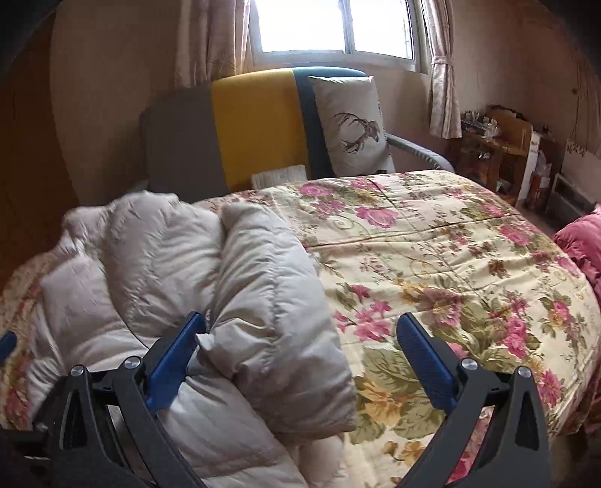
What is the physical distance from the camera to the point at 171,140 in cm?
82.8

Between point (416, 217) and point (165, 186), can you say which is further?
point (165, 186)

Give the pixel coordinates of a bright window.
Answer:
(331, 26)

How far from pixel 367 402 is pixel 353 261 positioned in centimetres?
17.1

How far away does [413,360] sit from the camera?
8.4 cm

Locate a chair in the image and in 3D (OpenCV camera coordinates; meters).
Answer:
(244, 127), at (-0.238, -0.537, 0.874)

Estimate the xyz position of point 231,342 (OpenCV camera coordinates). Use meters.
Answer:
(-0.027, 0.036, 0.084)

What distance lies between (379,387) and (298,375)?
113 mm

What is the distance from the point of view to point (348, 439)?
0.391 feet

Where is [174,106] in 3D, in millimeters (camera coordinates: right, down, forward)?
(-560, -651, 773)

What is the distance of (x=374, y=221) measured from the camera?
0.34 meters

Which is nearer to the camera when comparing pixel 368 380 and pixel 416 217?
pixel 368 380

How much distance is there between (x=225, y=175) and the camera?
945 millimetres

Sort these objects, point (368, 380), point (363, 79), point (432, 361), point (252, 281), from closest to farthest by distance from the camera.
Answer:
point (432, 361) < point (252, 281) < point (368, 380) < point (363, 79)

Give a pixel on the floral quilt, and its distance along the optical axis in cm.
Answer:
(431, 262), 26.2 cm

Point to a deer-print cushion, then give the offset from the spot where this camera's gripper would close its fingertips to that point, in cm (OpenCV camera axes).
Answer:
[353, 127], offset (22.1, -55.8, 72.0)

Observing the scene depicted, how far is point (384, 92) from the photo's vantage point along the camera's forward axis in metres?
1.15

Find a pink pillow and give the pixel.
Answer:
(582,240)

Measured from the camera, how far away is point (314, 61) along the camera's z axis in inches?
39.45

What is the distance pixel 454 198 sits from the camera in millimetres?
376

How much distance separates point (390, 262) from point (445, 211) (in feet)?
0.58

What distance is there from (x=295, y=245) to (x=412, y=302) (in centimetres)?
16.1

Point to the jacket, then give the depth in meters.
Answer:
(271,307), 0.094 meters
